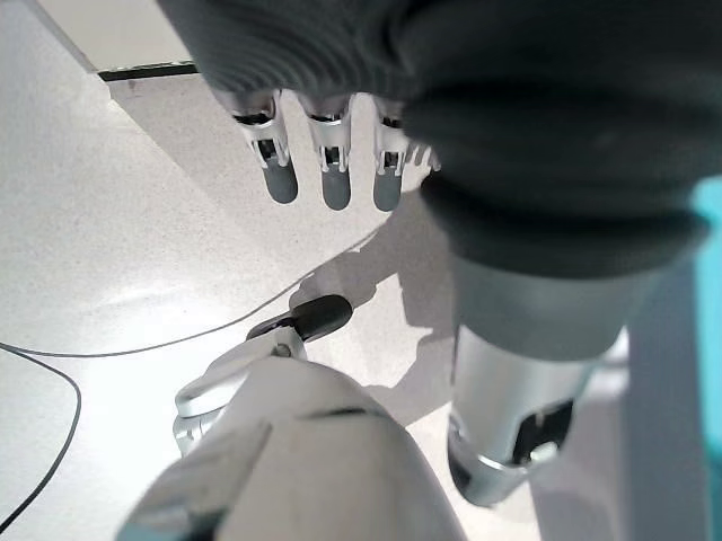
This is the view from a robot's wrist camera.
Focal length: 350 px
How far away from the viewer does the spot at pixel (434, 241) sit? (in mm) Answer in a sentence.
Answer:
The depth of the spot at pixel (434, 241) is 660 mm.
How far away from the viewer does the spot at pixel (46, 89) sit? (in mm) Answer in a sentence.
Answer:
The depth of the spot at pixel (46, 89) is 563 mm.
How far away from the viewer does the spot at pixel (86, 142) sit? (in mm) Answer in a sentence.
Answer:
The depth of the spot at pixel (86, 142) is 575 mm.
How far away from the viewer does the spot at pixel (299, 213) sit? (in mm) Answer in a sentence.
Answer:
The depth of the spot at pixel (299, 213) is 633 mm.
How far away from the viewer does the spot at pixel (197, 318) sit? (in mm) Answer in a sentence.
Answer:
The depth of the spot at pixel (197, 318) is 607 mm.
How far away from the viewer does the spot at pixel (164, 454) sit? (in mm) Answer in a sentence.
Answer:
The depth of the spot at pixel (164, 454) is 599 mm.
